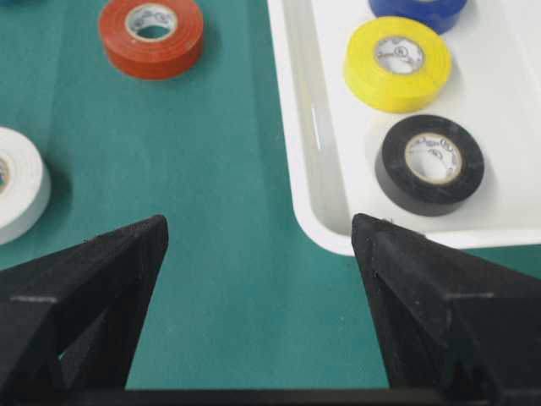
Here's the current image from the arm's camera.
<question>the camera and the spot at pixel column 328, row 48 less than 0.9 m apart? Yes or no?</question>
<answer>Yes.</answer>
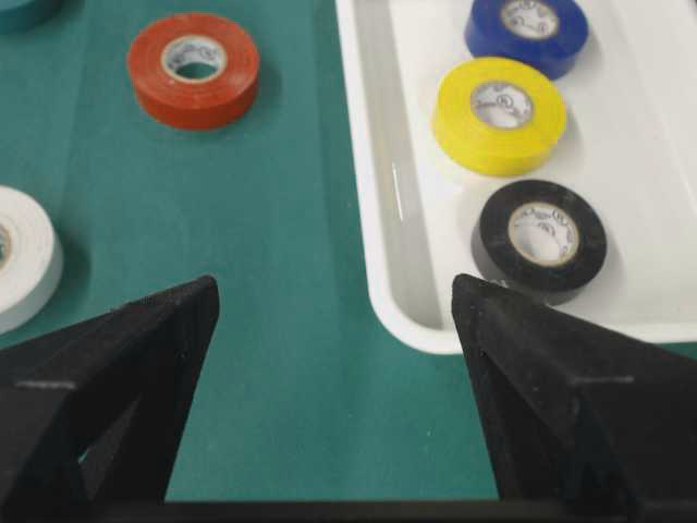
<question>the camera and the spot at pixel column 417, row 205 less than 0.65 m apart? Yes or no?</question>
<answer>Yes.</answer>
